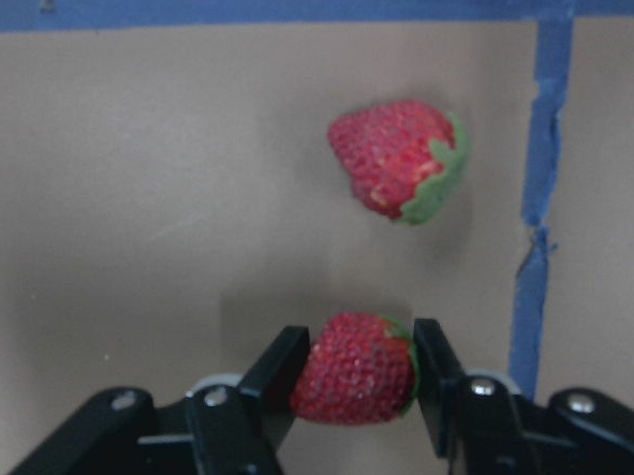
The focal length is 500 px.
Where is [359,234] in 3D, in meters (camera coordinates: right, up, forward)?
(0.013, 0.001, 0.149)

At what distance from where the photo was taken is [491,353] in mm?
158

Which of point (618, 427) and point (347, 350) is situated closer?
point (618, 427)

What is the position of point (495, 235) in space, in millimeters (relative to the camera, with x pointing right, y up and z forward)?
(53, 1, 149)

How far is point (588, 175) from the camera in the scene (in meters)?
0.14

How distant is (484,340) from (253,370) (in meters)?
0.07

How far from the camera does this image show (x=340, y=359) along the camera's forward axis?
0.13 meters

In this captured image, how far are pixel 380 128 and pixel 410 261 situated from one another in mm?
47

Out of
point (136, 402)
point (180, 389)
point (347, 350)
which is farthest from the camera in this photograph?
point (180, 389)

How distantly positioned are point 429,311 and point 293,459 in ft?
0.22

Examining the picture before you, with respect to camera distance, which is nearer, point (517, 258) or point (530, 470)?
point (530, 470)

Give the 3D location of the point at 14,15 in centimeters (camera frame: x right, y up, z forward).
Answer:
(-8.2, 6.0, 13.5)

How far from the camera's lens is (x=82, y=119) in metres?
0.14

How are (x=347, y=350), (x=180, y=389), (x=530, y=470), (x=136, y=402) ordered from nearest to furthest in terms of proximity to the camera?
1. (x=530, y=470)
2. (x=136, y=402)
3. (x=347, y=350)
4. (x=180, y=389)

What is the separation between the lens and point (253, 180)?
0.476 ft

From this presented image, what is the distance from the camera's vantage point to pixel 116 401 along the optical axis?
10.5cm

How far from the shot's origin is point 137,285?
0.15 m

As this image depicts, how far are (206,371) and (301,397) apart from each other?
1.58 inches

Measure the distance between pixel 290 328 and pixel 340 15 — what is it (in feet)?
0.30

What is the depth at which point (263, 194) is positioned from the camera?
146 millimetres

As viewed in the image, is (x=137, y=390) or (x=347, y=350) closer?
(x=137, y=390)

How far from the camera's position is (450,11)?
13.5 cm
